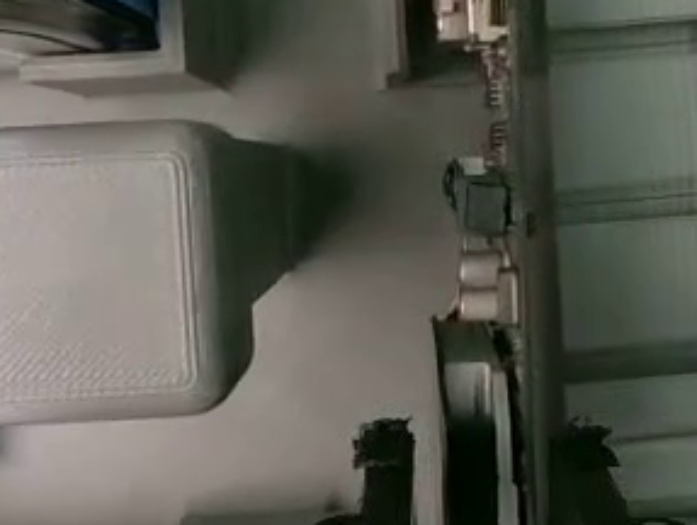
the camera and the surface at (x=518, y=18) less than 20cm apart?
yes
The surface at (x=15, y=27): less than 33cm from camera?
yes
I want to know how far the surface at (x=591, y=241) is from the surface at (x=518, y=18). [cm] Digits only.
9.8
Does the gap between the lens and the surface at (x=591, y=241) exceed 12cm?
yes
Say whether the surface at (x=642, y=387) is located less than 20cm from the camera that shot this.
no
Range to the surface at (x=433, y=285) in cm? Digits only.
23.3
